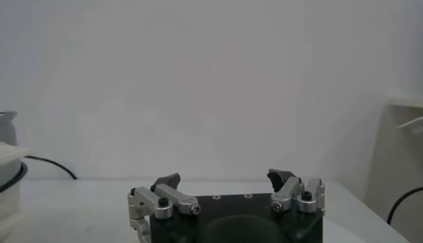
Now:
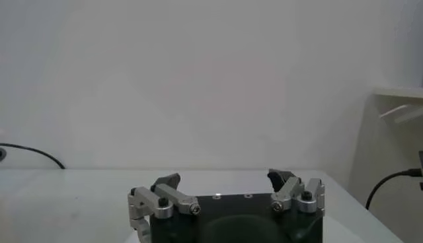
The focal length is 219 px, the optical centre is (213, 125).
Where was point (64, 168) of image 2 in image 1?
[76, 178]
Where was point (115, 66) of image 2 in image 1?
[129, 78]
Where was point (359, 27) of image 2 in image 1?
[373, 38]
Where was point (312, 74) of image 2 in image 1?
[325, 85]
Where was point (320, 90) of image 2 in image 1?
[334, 101]
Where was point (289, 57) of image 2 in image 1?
[302, 68]
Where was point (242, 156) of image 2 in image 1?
[255, 168]
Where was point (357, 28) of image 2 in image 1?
[371, 39]
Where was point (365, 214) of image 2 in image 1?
[387, 231]
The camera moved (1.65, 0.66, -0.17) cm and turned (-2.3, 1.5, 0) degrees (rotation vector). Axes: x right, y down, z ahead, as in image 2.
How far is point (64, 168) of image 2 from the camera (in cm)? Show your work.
Same point in image 1: (76, 178)
Lens distortion: small
Corrected for the turn = (76, 178) rotated by (2.3, -1.5, 0) degrees = (69, 170)
Parallax in x = 69 - 64 = 5 px, too small to triangulate
Depth ~ 61.8 cm
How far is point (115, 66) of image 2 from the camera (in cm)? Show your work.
Same point in image 1: (129, 78)
Lens distortion: small
Corrected for the turn = (129, 78) rotated by (2.3, -1.5, 0) degrees = (122, 68)
Parallax in x = 122 - 115 = 7 px, too small to triangulate
Depth ~ 54.6 cm
